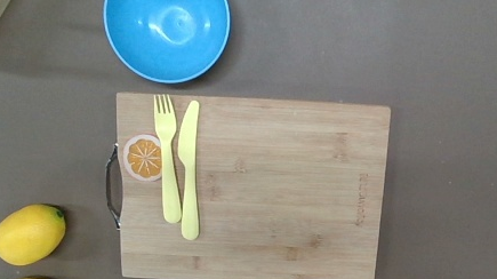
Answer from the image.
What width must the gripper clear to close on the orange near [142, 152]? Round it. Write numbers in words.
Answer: Two inches.
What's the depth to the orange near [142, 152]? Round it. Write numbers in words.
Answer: Twenty-one inches.
